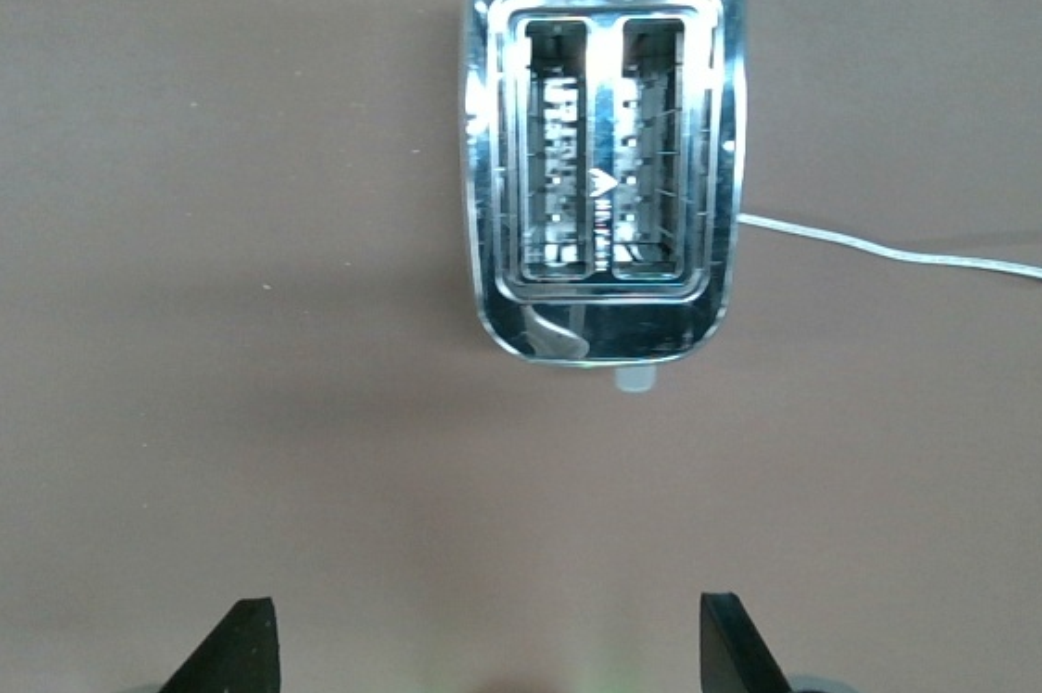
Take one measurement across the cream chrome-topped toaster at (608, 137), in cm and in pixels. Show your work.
Real size ≈ 15.3 cm
Edges: (464, 137), (744, 137)
Size in pixels = 744 - 464 = 280 px
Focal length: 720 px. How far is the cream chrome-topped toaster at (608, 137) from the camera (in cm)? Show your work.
Distance = focal length · real size / size in pixels = 720 · 15.3 / 280 = 39.3 cm
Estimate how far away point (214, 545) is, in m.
0.667
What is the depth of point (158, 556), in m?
0.672
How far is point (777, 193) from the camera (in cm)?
56.9
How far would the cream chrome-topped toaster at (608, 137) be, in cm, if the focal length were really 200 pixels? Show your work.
Distance = focal length · real size / size in pixels = 200 · 15.3 / 280 = 10.9 cm
